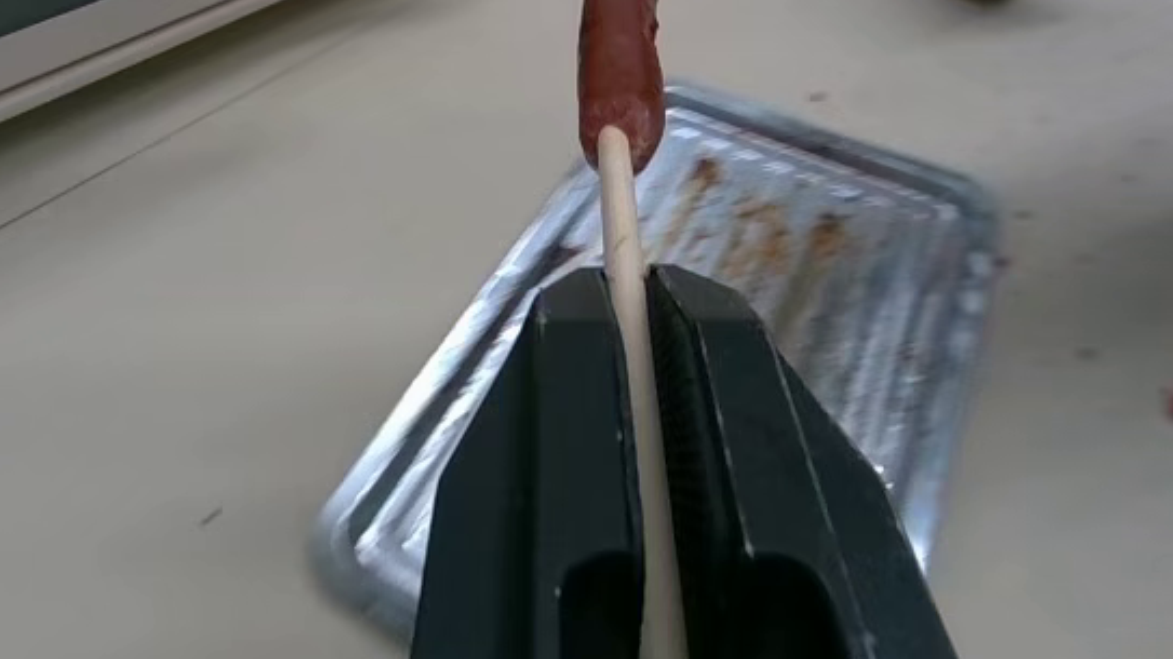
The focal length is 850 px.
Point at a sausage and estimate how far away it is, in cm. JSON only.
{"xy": [618, 61], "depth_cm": 13.1}
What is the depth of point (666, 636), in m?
0.07
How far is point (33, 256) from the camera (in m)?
0.28
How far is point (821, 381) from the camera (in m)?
0.25
